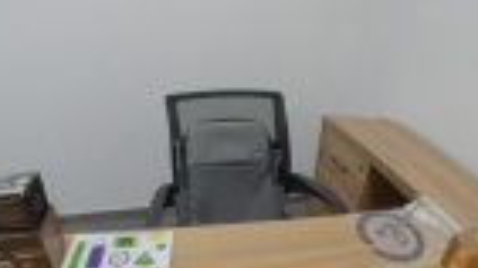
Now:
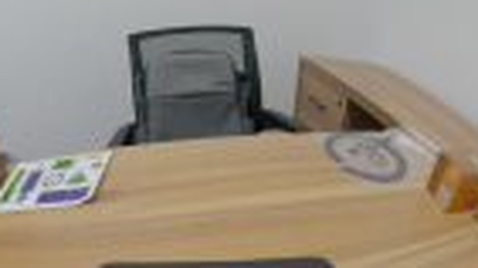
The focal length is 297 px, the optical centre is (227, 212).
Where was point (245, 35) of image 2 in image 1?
[276, 100]
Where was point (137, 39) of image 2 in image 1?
[174, 100]
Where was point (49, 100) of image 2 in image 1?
[76, 145]
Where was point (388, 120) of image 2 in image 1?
[408, 191]
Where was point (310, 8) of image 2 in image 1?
[330, 63]
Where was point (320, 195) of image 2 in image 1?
out of view
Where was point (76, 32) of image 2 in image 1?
[105, 79]
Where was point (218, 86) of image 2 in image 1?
[253, 154]
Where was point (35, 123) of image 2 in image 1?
[61, 167]
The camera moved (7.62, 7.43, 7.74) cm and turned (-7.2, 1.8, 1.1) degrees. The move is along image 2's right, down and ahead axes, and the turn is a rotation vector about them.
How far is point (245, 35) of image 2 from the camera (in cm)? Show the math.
Match in image 1: (276, 100)
Lens distortion: too large to triangulate
Estimated depth ≈ 89.6 cm
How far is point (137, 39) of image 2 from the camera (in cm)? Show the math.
Match in image 1: (174, 100)
Lens distortion: too large to triangulate
Estimated depth ≈ 81.1 cm
